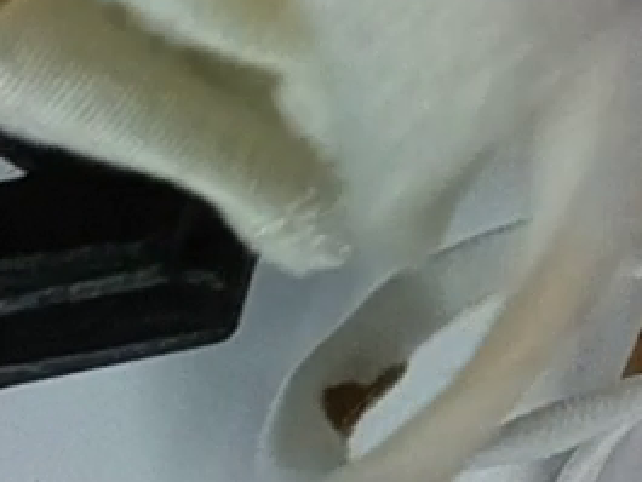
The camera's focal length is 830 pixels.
Question: how far away is the spot at pixel 124,30 from the camera in this shot
Answer: The z-distance from the camera to the spot at pixel 124,30 is 0.068 m.

Question: how much behind the spot at pixel 238,98 is the spot at pixel 405,480
Answer: The distance from the camera to the spot at pixel 405,480 exceeds that to the spot at pixel 238,98 by 0.021 m.

Question: The spot at pixel 219,6 is how far from the camera?
Answer: From where the picture was taken, the spot at pixel 219,6 is about 0.062 m away.

Question: Compute the depth of the spot at pixel 136,301 in camera coordinates.
Answer: The spot at pixel 136,301 is at a depth of 0.091 m.

